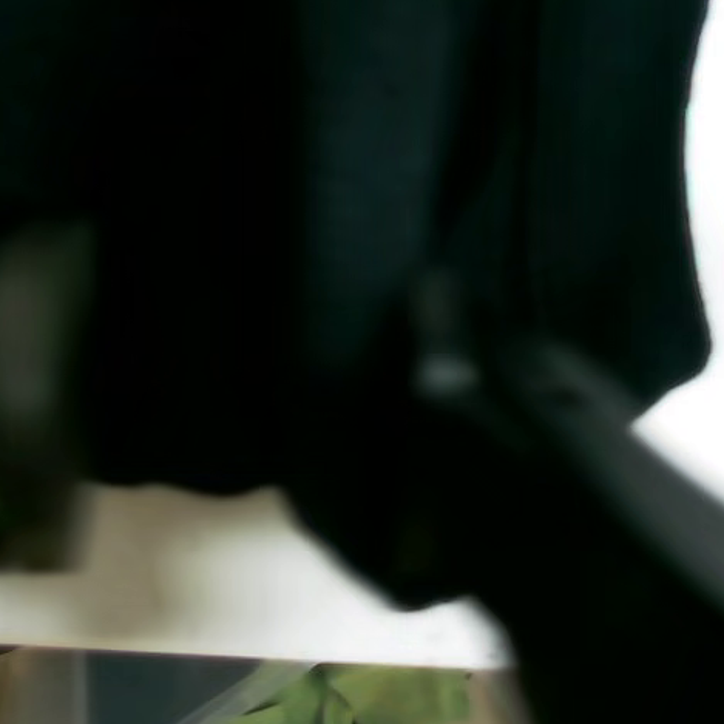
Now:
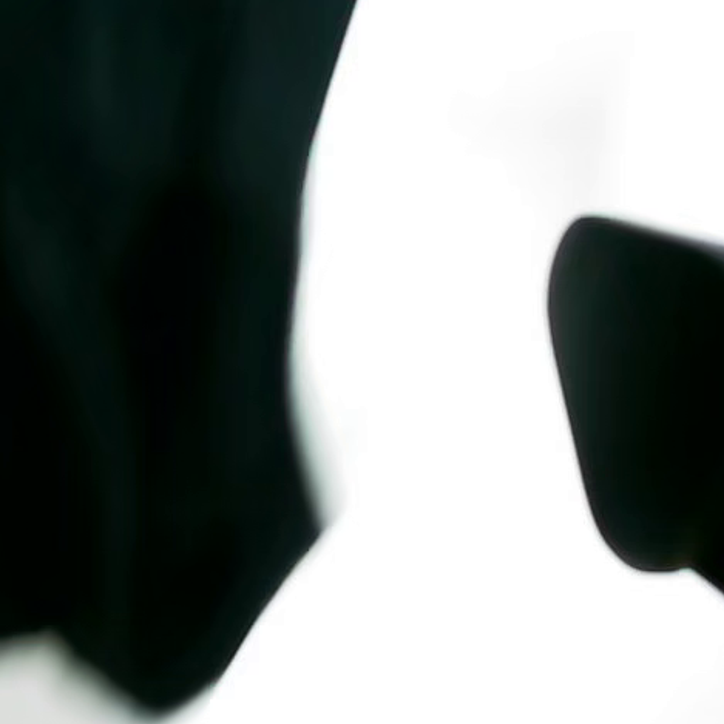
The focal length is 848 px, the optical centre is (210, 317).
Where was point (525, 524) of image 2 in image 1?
out of view
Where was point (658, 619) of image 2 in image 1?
out of view
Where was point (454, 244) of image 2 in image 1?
out of view
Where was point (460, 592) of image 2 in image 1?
out of view
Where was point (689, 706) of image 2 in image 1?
out of view
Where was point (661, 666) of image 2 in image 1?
out of view
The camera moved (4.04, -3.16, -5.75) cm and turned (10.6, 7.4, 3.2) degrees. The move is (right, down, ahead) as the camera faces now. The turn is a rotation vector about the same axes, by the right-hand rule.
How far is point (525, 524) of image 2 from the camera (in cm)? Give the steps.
In image 1: out of view, so can't triangulate
Depth by eye ≈ 21.3 cm
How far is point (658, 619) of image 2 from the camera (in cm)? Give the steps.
In image 1: out of view, so can't triangulate
Depth by eye ≈ 22.8 cm
